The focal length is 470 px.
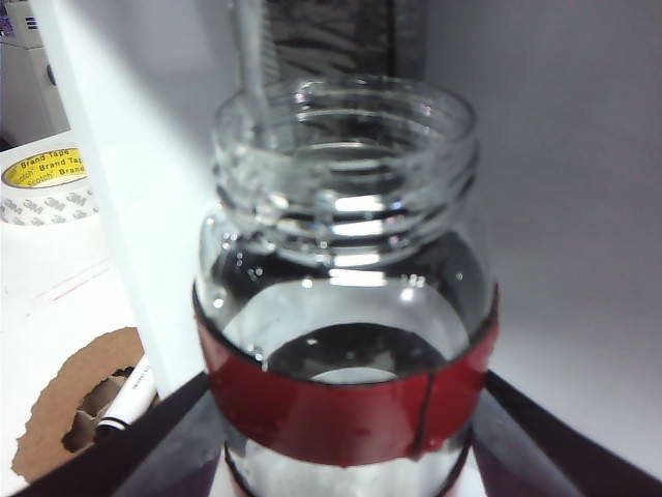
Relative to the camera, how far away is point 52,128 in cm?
136.3

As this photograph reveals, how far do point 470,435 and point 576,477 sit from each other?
2.6cm

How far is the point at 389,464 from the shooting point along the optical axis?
0.080 metres

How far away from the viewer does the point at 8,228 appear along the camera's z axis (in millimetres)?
366

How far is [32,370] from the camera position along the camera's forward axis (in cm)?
24.8

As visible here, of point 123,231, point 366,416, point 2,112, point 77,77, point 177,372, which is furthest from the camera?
point 2,112

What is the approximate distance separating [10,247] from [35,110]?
1.264 meters

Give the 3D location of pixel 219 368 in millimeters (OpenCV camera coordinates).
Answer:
(-20, 21, 81)

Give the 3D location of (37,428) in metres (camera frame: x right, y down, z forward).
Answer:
(-0.139, 0.084, 0.218)

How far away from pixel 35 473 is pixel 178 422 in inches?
6.70

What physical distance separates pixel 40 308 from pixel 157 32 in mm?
237

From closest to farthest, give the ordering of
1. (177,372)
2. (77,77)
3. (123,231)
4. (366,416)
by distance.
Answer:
(366,416)
(77,77)
(123,231)
(177,372)

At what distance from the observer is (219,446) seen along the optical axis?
9.5cm

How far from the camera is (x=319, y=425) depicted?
0.243ft

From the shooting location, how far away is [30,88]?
4.341 feet

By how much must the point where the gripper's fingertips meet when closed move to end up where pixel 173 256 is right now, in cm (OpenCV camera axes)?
(-4.5, -3.4, 5.9)

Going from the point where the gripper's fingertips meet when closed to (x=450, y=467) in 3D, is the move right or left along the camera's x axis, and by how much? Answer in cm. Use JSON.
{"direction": "right", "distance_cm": 3.0}

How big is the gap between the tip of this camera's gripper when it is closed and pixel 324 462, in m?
0.018

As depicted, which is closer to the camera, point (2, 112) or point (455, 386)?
point (455, 386)

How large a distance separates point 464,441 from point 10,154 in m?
0.561

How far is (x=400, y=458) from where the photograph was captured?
80 millimetres

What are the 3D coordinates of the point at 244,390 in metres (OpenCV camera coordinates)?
(-0.015, 0.023, 0.077)

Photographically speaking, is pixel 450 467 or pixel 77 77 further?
pixel 77 77

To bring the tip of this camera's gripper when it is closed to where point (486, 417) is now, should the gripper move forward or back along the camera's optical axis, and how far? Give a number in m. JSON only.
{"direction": "back", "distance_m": 0.017}

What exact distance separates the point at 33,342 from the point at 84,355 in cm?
3.4

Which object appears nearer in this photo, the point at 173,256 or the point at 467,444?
the point at 467,444

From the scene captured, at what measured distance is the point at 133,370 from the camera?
0.249 m
